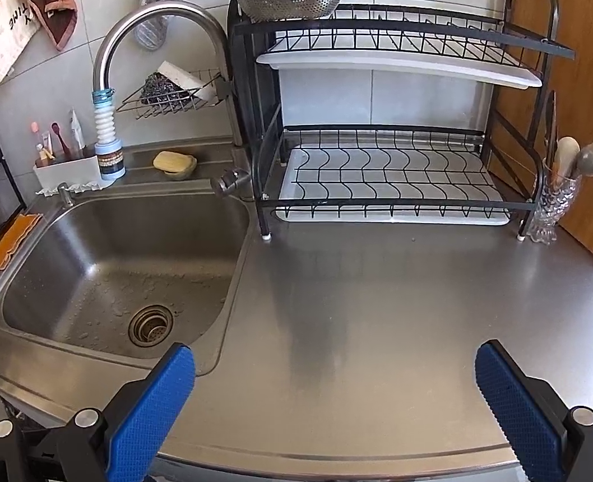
If you stretched a string from the point at 436,329 straight to the point at 434,128, how long would it be?
Answer:
about 41.8 centimeters
does the point at 517,149 exceed 23 centimeters in distance from the camera
Answer:
yes
Is the point at 67,186 nearer the camera than the point at 405,331, or is it the reverse?
Answer:
the point at 405,331
